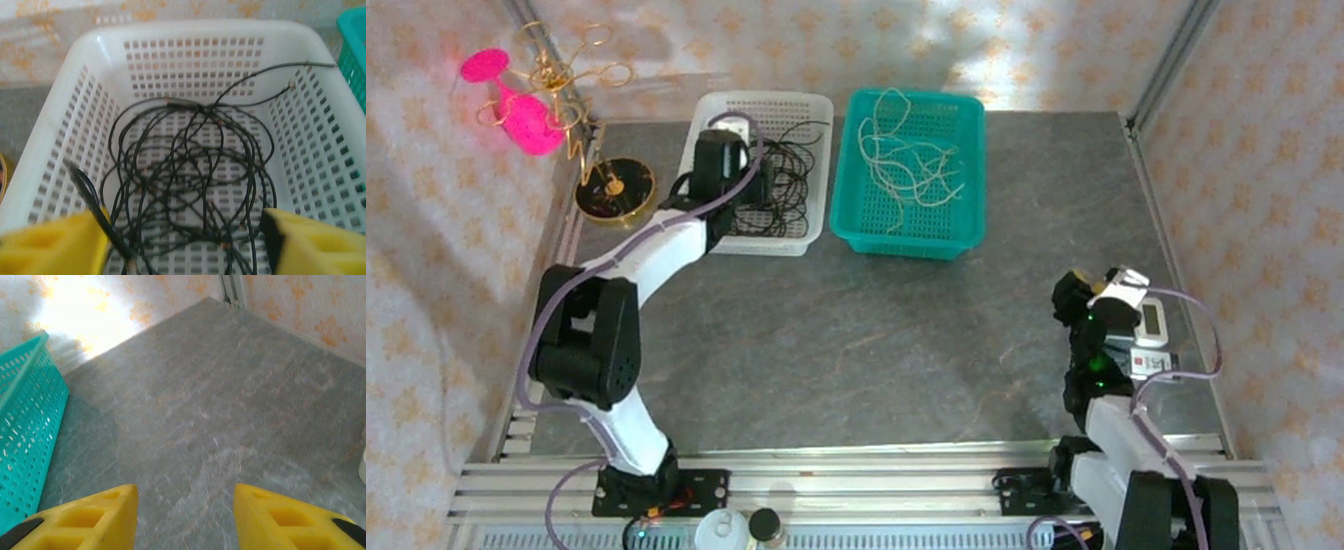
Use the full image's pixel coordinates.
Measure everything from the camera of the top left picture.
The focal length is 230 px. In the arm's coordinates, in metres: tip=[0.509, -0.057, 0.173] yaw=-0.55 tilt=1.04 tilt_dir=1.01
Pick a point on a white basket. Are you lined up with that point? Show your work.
White basket: pixel (114, 43)
Where the gripper would land, going straight down: (184, 259)
Gap right in the picture ≈ -0.079 m
Gap up in the picture ≈ 0.212 m
Picture right, in the arm's axes = (cos(yaw), sin(yaw)) = (cos(-0.55), sin(-0.55)) = (0.853, -0.523)
Picture up, in the arm's axes = (-sin(yaw), cos(yaw)) = (0.523, 0.853)
Move = gap right * picture right + gap up * picture up = -0.079 * (0.853, -0.523) + 0.212 * (0.523, 0.853) = (0.043, 0.222) m
New position = tip + move = (0.509, -0.057) + (0.043, 0.222) = (0.552, 0.165) m
Distance to move = sqrt(0.043^2 + 0.222^2) = 0.226 m
Lined up (within 0.02 m)? 0.226 >= 0.02, so no
